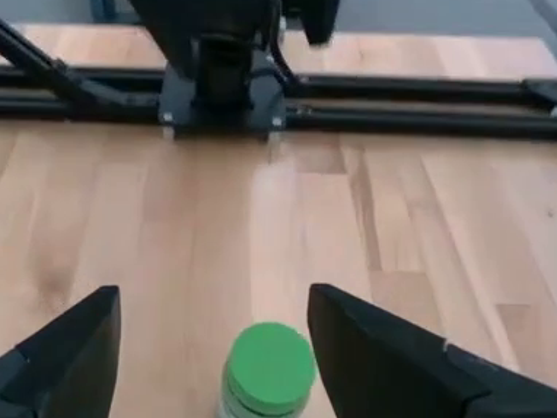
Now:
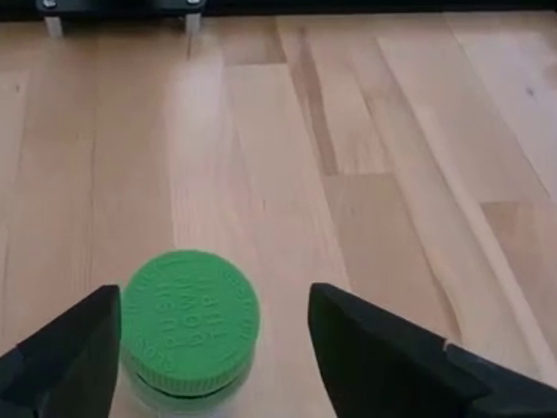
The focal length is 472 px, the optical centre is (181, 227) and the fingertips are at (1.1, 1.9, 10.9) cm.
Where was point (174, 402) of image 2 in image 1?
out of view
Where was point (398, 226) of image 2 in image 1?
[426, 315]
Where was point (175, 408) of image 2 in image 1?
out of view
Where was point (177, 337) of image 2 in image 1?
[257, 371]
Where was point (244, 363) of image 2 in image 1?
[300, 401]
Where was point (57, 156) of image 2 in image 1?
[167, 233]
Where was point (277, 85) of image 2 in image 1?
[338, 191]
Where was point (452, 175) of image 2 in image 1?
[475, 278]
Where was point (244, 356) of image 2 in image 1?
[301, 396]
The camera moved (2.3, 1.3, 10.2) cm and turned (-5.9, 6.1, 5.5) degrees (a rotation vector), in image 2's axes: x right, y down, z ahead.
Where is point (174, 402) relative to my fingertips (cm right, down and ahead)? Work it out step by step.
In image 1: out of view, so can't triangulate
Estimated depth ≈ 15.6 cm
Right of the camera = (x - centre x) · depth / focal length = (174 - 181) · 15.6 / 472 = -0.2 cm
Down from the camera = (y - centre y) · depth / focal length = (402 - 227) · 15.6 / 472 = 5.8 cm
From the fingertips = (right, down, depth) - fingertips = (-0.2, 5.8, 15.6) - (1.1, 1.9, 10.9) = (-1.3, 3.9, 4.7) cm
Would closing now pinch that exact spot? no
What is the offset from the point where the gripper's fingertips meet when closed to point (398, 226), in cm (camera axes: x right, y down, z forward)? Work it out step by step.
In image 1: (426, 315)
Lens distortion: small
Without the rotation = (426, 315) rotated by (5.9, -6.1, -5.5) degrees = (368, 242)
Disparity in x = 368 - 398 = -30 px
Pixels from centre = 368 - 181 = 187 px
Depth = (focal length · move right - pixels from centre · move ahead) / disparity = (472 · 2.3 - 187 · 10.2) / (-30) = (1085.6 - 1907.4) / (-30) = -821.8 / (-30) = 27.4 cm
Right of the camera ≈ 12.7 cm
Down from the camera ≈ -0.1 cm
From the fingertips = (right, down, depth) - fingertips = (12.7, -0.1, 27.4) - (1.1, 1.9, 10.9) = (11.6, -2.0, 16.5) cm
Would closing now pinch that exact spot? no
